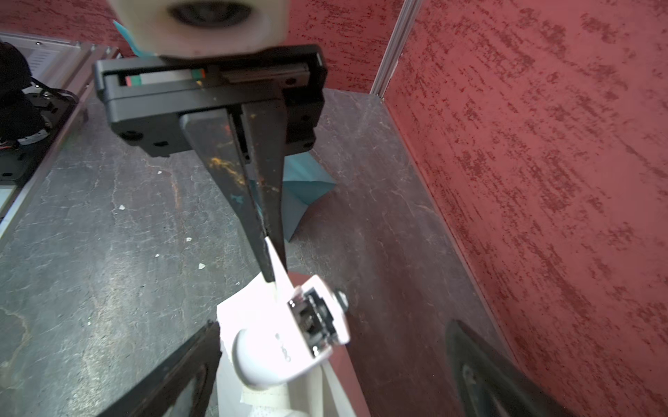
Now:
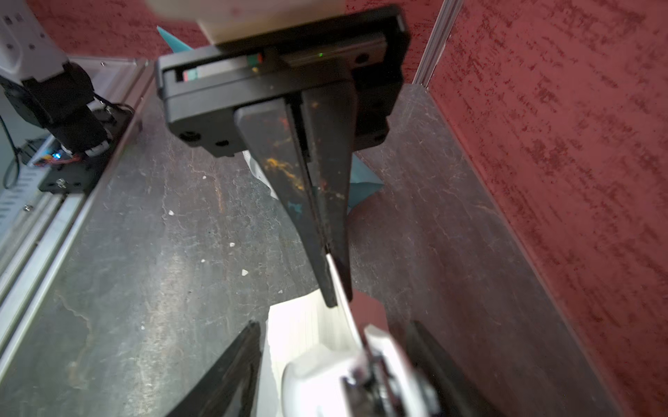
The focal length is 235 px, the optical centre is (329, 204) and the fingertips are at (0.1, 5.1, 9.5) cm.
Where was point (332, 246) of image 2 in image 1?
[269, 230]
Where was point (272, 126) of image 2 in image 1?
[216, 131]
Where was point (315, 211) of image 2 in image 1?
[254, 201]
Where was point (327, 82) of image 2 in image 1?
[262, 99]
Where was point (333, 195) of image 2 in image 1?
[269, 189]
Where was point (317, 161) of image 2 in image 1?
[255, 161]
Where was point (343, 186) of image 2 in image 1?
[277, 181]
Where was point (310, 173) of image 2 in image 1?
[248, 170]
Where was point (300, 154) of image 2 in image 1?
[241, 155]
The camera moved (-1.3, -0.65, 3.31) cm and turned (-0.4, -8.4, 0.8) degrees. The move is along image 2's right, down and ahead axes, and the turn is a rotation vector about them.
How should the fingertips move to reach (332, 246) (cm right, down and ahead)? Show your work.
Match in image 1: (269, 230)
Lens distortion: small
Without the rotation = (269, 230) rotated by (0.4, 8.4, -0.8) degrees = (305, 228)
Shift in x = 305 - 332 = -27 px
Pixels from centre = 305 - 329 = -24 px
Depth = (focal length * move right - pixels from centre * move ahead) / shift = (235 * (-1.3) - (-24) * 3.31) / (-27) = (-305.5 - (-79.44)) / (-27) = -226.06 / (-27) = 8.4 cm
Right of the camera = (x - centre x) * depth / focal length = (332 - 329) * 8.4 / 235 = 0.1 cm
Down from the camera = (y - centre y) * depth / focal length = (246 - 204) * 8.4 / 235 = 1.5 cm
From the fingertips = (right, down, depth) - fingertips = (0.1, 1.5, 8.4) - (0.1, 5.1, 9.5) = (0.0, -3.6, -1.1) cm
Between the fingers? no
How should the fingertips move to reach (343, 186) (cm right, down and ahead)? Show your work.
Match in image 1: (277, 181)
Lens distortion: small
Without the rotation = (277, 181) rotated by (0.4, 8.4, -0.8) degrees = (312, 180)
Shift in x = 312 - 343 = -31 px
Pixels from centre = 312 - 329 = -17 px
Depth = (focal length * move right - pixels from centre * move ahead) / shift = (235 * (-1.3) - (-17) * 3.31) / (-31) = (-305.5 - (-56.27)) / (-31) = -249.23 / (-31) = 8.0 cm
Right of the camera = (x - centre x) * depth / focal length = (343 - 329) * 8.0 / 235 = 0.5 cm
Down from the camera = (y - centre y) * depth / focal length = (186 - 204) * 8.0 / 235 = -0.6 cm
From the fingertips = (right, down, depth) - fingertips = (0.5, -0.6, 8.0) - (0.1, 5.1, 9.5) = (0.4, -5.7, -1.5) cm
Between the fingers? no
